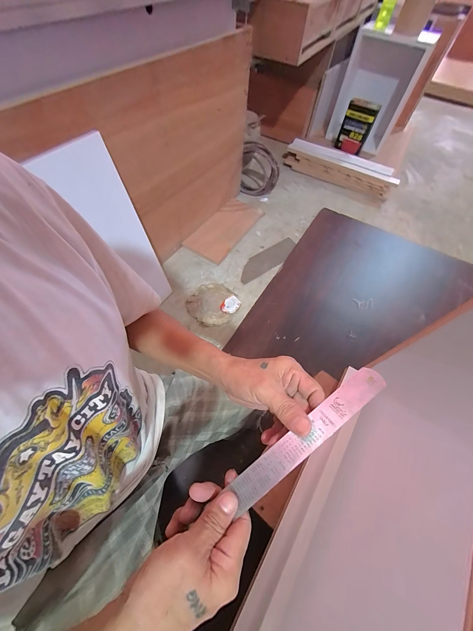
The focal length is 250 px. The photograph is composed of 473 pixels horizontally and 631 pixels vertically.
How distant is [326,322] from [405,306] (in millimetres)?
311

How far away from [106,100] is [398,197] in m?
1.37

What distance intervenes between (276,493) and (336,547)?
22.7 centimetres

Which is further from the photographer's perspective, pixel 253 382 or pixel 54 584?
pixel 54 584

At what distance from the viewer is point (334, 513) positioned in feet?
1.92

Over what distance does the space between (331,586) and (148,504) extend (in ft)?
1.37

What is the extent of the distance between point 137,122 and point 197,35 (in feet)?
1.08

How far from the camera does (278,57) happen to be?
3.708 ft

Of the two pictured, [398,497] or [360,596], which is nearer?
[360,596]

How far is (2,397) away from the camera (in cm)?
15.8

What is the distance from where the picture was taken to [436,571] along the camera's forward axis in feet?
1.58

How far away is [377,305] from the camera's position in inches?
39.26

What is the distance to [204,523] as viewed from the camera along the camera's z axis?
209 millimetres

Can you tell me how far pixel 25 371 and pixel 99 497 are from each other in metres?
0.23

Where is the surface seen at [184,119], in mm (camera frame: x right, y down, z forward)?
(-164, -617, 796)

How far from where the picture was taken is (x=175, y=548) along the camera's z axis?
0.611 feet

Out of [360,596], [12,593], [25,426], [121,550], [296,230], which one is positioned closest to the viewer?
[25,426]

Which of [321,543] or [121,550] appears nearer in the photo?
[121,550]

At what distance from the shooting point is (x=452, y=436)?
555mm

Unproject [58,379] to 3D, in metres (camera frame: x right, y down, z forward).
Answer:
(-0.147, 0.054, 0.200)

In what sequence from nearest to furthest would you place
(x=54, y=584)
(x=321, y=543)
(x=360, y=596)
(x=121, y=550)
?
(x=54, y=584) < (x=121, y=550) < (x=360, y=596) < (x=321, y=543)

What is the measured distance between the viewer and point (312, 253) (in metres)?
1.18

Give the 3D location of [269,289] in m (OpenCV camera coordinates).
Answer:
(0.139, -0.108, 1.052)
